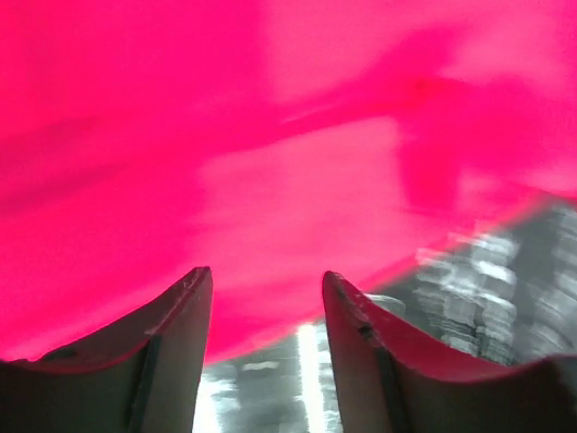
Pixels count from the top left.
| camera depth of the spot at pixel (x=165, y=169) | 0.18 meters |
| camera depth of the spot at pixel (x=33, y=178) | 0.16 meters |
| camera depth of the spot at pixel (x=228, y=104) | 0.19 meters |
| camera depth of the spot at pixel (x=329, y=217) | 0.24 meters |
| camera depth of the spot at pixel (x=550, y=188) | 0.36 meters |
